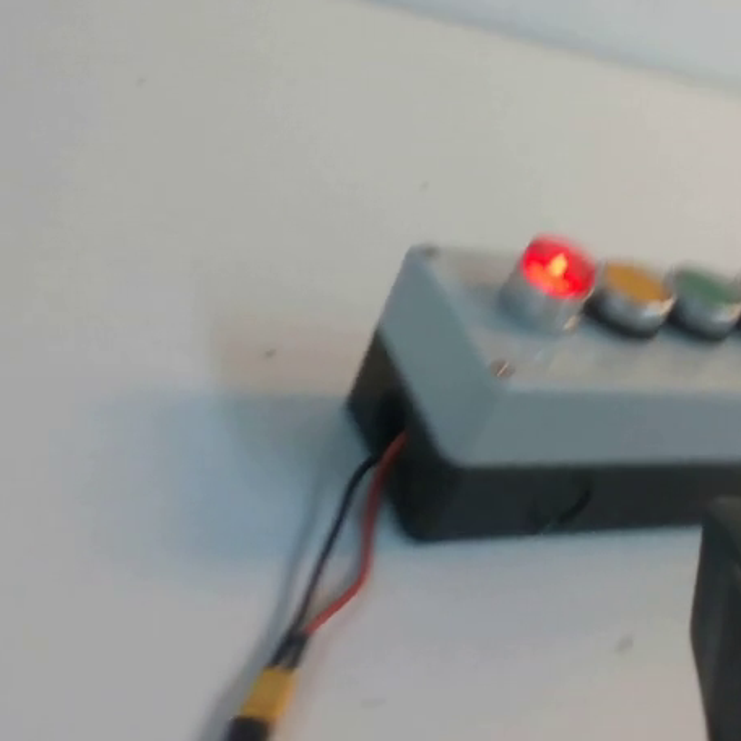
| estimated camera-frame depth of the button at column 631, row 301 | 0.32 m. |
